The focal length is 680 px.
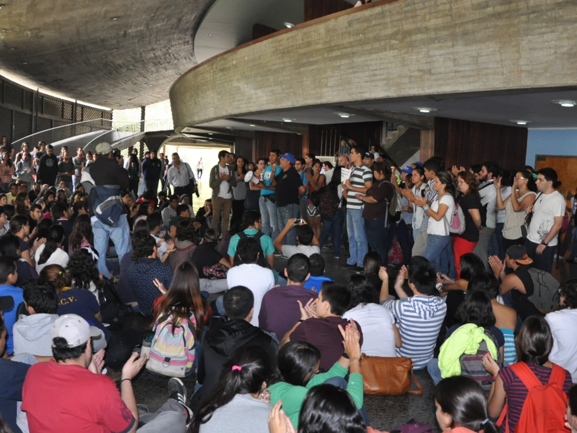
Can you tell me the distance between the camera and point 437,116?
14.9 m

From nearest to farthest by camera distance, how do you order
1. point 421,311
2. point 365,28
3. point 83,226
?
point 421,311
point 83,226
point 365,28

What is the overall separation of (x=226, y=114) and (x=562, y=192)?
335 inches

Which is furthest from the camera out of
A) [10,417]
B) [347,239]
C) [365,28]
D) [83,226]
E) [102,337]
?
[347,239]

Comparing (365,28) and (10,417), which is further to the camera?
(365,28)

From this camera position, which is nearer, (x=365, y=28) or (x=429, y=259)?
(x=429, y=259)

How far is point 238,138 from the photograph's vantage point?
3213 cm

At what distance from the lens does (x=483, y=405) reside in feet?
9.62

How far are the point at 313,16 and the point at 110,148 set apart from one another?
19859 millimetres

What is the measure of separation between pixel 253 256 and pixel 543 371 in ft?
10.2

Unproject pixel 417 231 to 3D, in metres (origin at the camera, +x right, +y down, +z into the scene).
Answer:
(1.85, 0.22, 9.81)

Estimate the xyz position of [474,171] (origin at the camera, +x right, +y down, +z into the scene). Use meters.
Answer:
(2.95, -0.71, 10.89)

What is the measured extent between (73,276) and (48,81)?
31.8 meters

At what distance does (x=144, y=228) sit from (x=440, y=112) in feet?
27.3

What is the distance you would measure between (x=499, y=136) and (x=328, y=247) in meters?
5.39

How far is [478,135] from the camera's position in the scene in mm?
15780

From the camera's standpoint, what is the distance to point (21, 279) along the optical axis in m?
6.70

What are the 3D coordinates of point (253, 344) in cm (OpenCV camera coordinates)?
(-18, 67, 353)

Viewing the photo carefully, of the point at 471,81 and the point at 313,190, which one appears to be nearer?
the point at 471,81

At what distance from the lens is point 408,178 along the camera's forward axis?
11.7 meters

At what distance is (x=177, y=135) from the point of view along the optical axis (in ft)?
118

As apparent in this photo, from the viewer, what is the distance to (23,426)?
157 inches

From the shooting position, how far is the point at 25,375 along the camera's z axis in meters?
3.81
